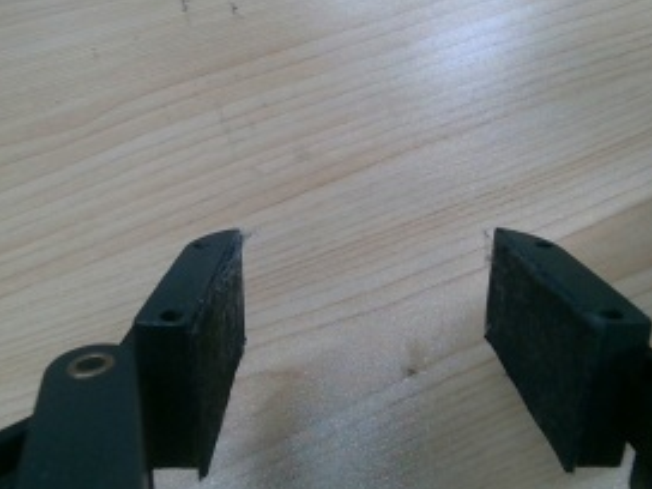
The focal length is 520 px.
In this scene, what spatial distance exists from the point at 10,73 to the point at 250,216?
5.59 inches

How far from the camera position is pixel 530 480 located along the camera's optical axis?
0.112 m

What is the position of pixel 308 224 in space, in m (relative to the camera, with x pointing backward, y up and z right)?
(-0.158, 0.006, -0.006)

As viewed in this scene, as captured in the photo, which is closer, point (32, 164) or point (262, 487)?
point (262, 487)

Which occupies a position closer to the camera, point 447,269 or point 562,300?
point 562,300

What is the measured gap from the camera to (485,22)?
0.691 ft

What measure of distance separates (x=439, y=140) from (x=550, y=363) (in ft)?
0.344

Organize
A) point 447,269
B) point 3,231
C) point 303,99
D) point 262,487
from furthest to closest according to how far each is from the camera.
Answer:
point 303,99 > point 3,231 > point 447,269 > point 262,487

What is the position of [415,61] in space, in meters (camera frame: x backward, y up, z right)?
(-0.200, 0.070, 0.034)

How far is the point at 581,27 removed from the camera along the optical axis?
8.00 inches

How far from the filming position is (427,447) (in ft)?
0.387

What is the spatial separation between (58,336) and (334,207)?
0.286ft

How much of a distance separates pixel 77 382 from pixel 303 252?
9.3 centimetres

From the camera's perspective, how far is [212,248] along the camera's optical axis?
92mm

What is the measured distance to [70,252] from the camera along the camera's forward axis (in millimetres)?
159

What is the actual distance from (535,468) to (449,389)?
24 millimetres

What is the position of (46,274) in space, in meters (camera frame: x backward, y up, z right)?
(-0.155, -0.009, -0.085)

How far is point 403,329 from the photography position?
0.444 ft

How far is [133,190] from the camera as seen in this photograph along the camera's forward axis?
0.172 metres

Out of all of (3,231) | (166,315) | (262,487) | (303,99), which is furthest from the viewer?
(303,99)

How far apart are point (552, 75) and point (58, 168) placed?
7.09 inches

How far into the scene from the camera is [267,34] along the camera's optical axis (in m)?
0.219

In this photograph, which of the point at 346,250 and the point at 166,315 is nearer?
the point at 166,315
